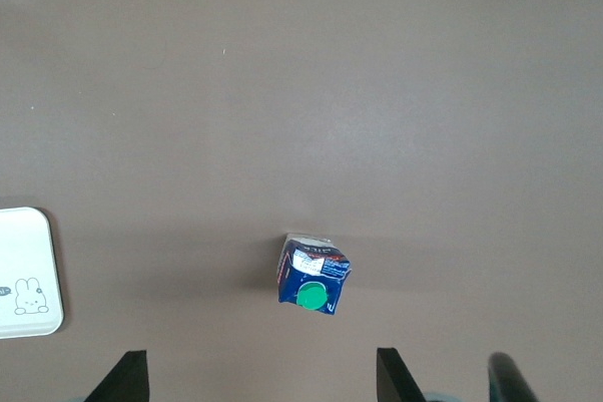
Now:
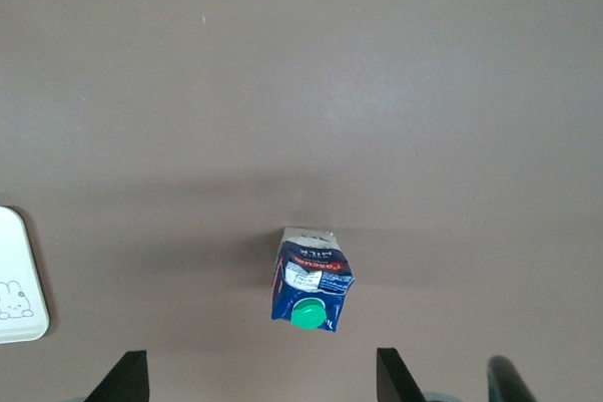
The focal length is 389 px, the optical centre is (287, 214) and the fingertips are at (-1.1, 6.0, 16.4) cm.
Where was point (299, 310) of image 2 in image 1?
[304, 291]
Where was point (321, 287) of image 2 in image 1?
[323, 272]
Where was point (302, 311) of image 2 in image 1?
[306, 292]
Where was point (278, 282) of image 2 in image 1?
[285, 270]
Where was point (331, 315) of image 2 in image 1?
[331, 298]
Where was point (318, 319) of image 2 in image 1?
[320, 300]
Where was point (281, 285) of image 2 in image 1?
[289, 271]
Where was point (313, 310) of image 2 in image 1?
[315, 292]
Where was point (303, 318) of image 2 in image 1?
[307, 299]
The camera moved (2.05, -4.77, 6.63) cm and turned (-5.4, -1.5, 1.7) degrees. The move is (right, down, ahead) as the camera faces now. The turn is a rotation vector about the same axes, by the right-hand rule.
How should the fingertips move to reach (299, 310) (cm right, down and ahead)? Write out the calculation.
Match in image 1: (304, 291)
Lens distortion: small
Without the rotation = (304, 291) rotated by (5.4, 1.5, -1.7) degrees = (316, 253)
Disparity in y = 253 - 310 = -57 px
Pixels from centre = 253 - 214 = 39 px
Depth = (focal length * move down - pixels from centre * move ahead) / disparity = (389 * (-4.77) - 39 * 6.63) / (-57) = (-1855.53 - 258.57) / (-57) = -2114.1 / (-57) = 37.1 cm
Right of the camera = (x - centre x) * depth / focal length = (299 - 287) * 37.1 / 389 = 1.1 cm
Down from the camera = (y - centre y) * depth / focal length = (310 - 214) * 37.1 / 389 = 9.2 cm
Offset = (right, down, depth) - fingertips = (1.1, 9.2, 37.1) - (-1.1, 6.0, 16.4) = (2.2, 3.2, 20.7) cm
Would closing now pinch that exact spot? no
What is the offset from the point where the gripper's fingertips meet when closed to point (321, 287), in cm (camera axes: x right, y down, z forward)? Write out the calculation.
Match in image 1: (323, 272)
Lens distortion: small
Without the rotation = (323, 272) rotated by (5.4, 1.5, -1.7) degrees = (334, 234)
Disparity in y = 234 - 287 = -53 px
Pixels from centre = 234 - 214 = 20 px
Depth = (focal length * move down - pixels from centre * move ahead) / disparity = (389 * (-4.77) - 20 * 6.63) / (-53) = (-1855.53 - 132.6) / (-53) = -1988.13 / (-53) = 37.5 cm
Right of the camera = (x - centre x) * depth / focal length = (321 - 287) * 37.5 / 389 = 3.3 cm
Down from the camera = (y - centre y) * depth / focal length = (287 - 214) * 37.5 / 389 = 7.0 cm
Offset = (right, down, depth) - fingertips = (3.3, 7.0, 37.5) - (-1.1, 6.0, 16.4) = (4.4, 1.0, 21.1) cm
Would closing now pinch that exact spot? no
